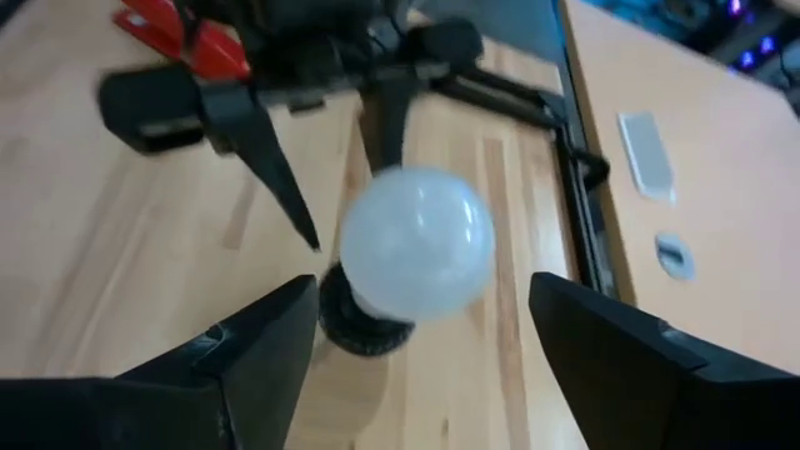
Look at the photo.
Not the length, the width: how wide is the bulb at (414, 244)?
A) 2.2 in
B) 15.4 in
C) 4.2 in
D) 8.0 in
A
